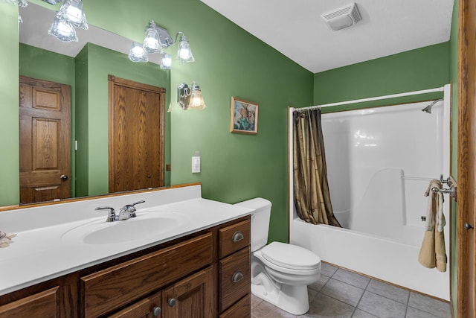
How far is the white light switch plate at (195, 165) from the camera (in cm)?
169.5
